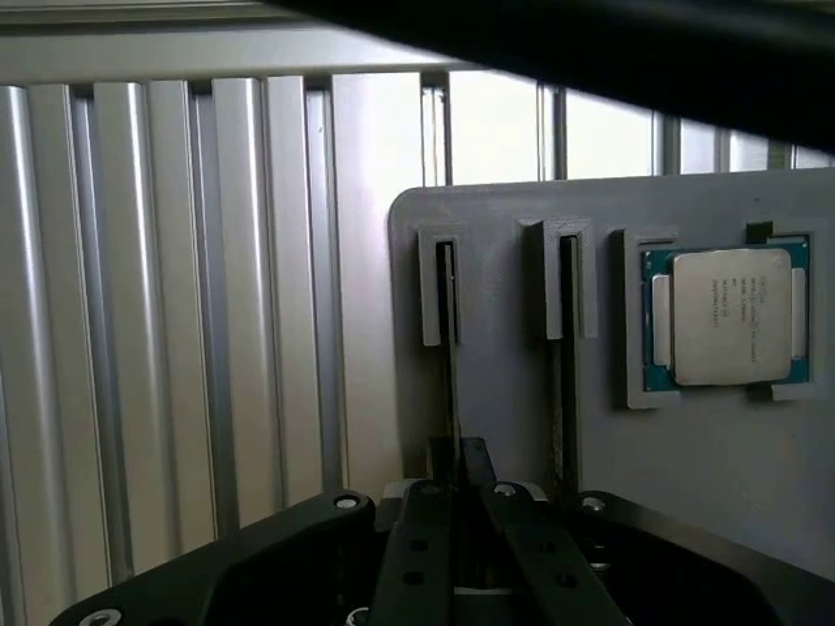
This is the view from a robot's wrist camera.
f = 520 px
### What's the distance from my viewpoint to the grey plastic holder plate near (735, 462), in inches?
That's 7.0 inches.

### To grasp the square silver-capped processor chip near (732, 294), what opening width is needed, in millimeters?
About 37 millimeters, judging by the image.

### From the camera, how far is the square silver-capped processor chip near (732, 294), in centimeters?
About 15.8 centimeters.

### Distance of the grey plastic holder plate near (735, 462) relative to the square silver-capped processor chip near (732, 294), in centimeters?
~6.2 centimeters

